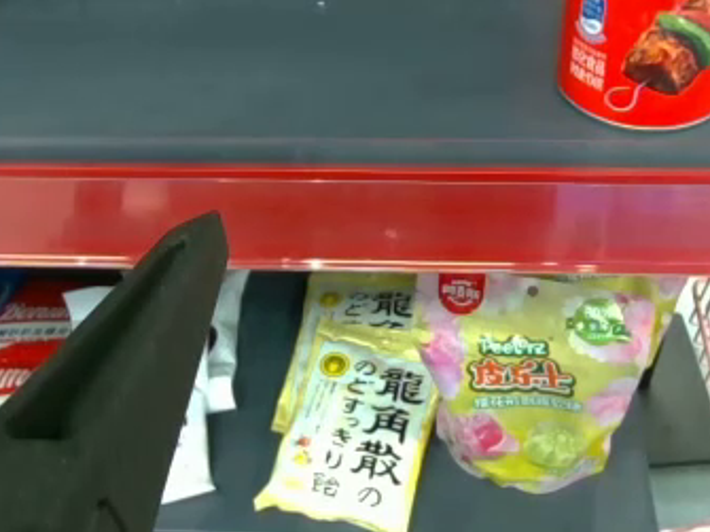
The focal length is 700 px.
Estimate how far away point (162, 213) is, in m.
0.259
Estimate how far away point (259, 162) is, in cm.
25.1
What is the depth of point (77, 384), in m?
0.085
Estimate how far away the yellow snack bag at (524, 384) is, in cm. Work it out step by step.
Physical size ≈ 14.8 cm
Edge pixels: (430, 372), (630, 398)
Size in pixels = √((630 - 430)² + (398 - 372)²) = 202 px
Distance = focal length × physical size / size in pixels = 700 × 14.8 / 202 = 51.3 cm
